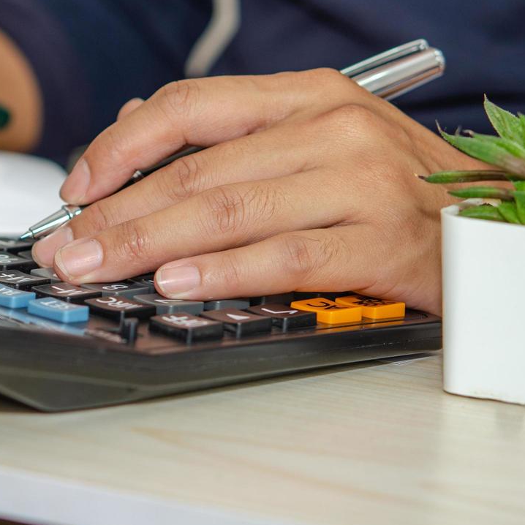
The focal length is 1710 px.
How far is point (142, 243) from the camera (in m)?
0.416
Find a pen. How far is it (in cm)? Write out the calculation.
Position in the image: (368, 74)
Edges: (20, 237), (439, 52)
Size in the image = √((439 - 20)² + (237 - 52)²) = 458 px
Actual size ≈ 12.4 cm
Distance = focal length · actual size / size in the image = 1710 · 12.4 / 458 = 46.3 cm
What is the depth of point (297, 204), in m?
0.423
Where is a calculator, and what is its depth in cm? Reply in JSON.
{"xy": [29, 319], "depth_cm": 38.4}
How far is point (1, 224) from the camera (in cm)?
50.6
